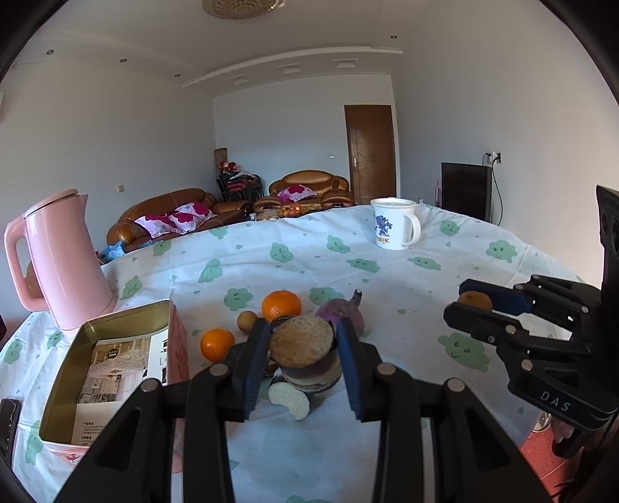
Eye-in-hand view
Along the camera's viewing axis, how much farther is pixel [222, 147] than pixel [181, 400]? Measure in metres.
4.07 m.
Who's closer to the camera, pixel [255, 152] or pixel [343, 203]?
Pixel [343, 203].
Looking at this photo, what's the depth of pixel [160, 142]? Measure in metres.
2.65 m.
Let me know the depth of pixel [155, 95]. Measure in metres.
2.30 m.
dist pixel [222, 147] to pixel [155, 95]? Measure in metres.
1.92 m.
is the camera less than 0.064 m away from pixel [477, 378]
No.
